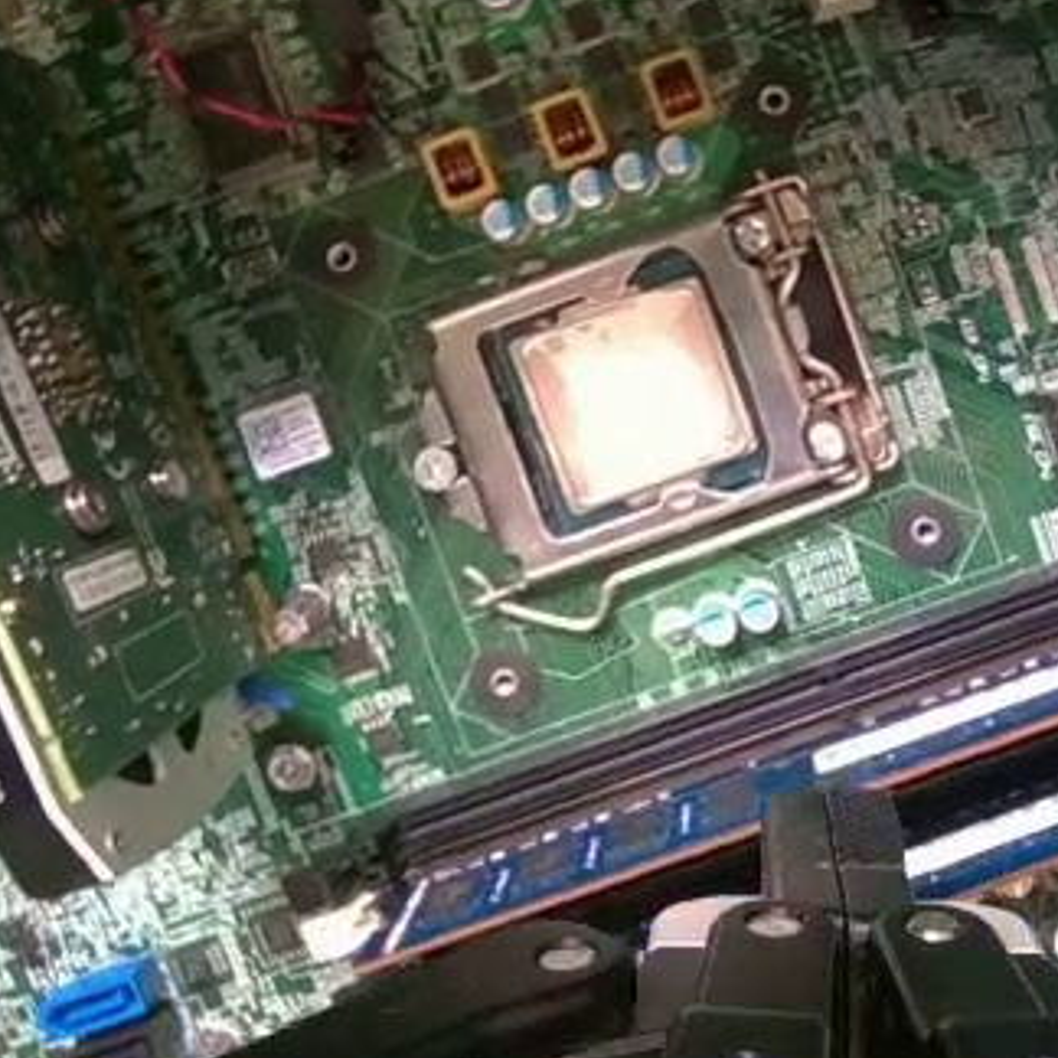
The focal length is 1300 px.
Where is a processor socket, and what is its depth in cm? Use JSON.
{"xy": [671, 386], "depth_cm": 20.9}
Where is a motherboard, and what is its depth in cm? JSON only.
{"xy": [475, 246], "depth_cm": 21.1}
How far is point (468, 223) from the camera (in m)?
0.21
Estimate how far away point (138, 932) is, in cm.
22.1
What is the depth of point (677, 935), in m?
0.12
